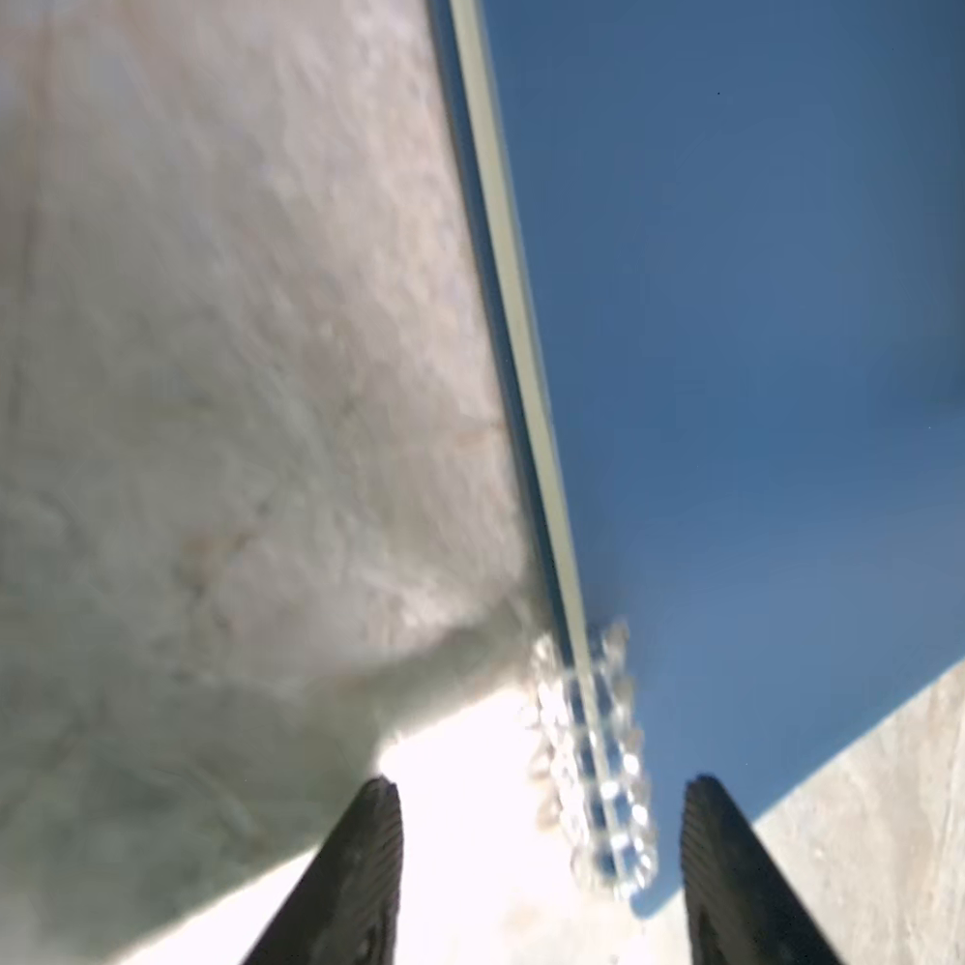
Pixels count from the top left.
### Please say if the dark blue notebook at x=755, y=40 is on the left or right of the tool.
right

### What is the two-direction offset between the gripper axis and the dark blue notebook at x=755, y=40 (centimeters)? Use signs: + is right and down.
3.8, -9.4

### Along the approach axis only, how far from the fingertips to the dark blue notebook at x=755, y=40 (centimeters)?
6.8

